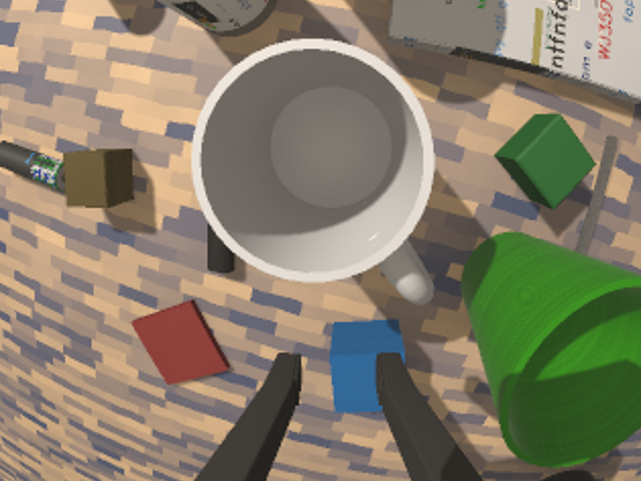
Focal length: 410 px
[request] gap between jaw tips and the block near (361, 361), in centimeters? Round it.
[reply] About 8 cm straight-line.
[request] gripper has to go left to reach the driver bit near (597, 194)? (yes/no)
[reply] no
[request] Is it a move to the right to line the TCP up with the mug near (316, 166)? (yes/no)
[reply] no
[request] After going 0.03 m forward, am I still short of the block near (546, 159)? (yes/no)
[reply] yes
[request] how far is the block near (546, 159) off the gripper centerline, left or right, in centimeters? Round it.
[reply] Just about 10 cm right.
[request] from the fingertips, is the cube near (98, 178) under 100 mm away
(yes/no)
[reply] no
